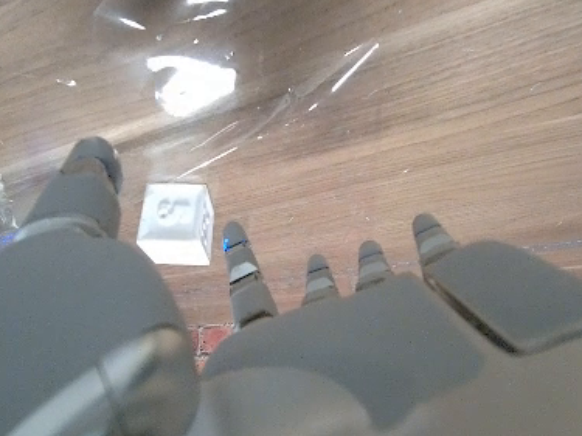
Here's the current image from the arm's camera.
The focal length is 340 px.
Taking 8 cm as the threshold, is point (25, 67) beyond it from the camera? yes
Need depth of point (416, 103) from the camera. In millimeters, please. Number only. 231
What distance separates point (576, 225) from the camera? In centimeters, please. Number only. 39.0
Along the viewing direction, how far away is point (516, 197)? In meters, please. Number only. 0.338
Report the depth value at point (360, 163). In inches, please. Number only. 11.2
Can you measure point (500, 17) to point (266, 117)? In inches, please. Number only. 5.4
